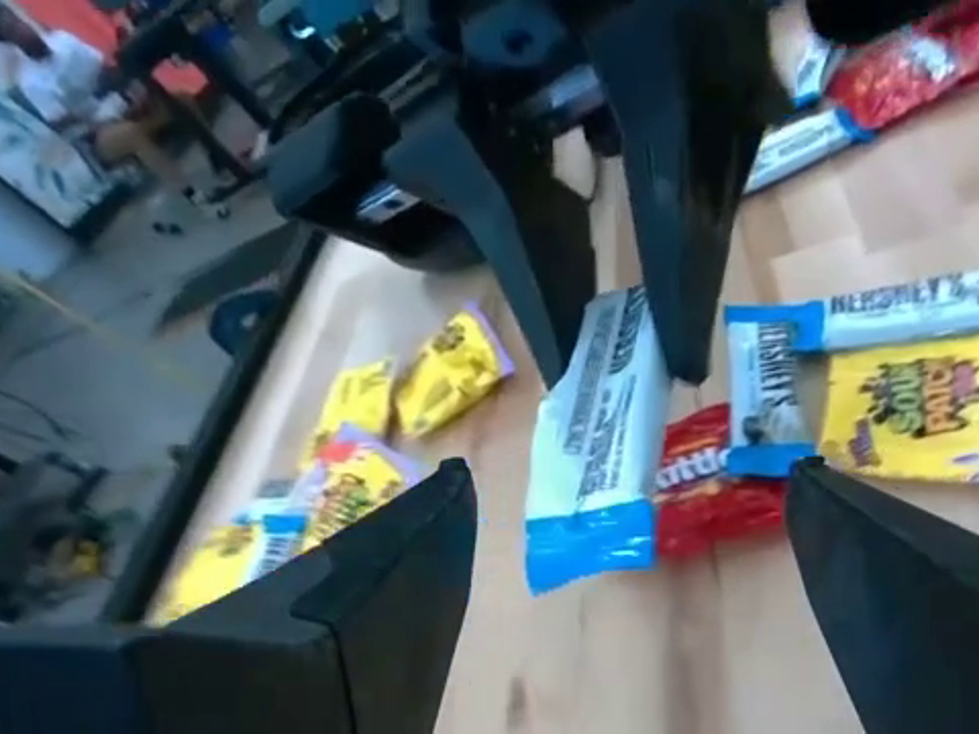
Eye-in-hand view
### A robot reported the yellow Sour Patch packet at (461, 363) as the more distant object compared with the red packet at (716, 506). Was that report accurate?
yes

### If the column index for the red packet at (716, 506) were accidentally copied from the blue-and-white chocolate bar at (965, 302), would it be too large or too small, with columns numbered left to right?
too large

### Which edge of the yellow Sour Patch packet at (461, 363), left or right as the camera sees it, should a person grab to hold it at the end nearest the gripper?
right

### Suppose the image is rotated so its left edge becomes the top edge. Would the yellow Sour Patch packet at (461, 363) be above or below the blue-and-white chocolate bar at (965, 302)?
above

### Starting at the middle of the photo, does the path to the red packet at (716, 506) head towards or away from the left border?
away from

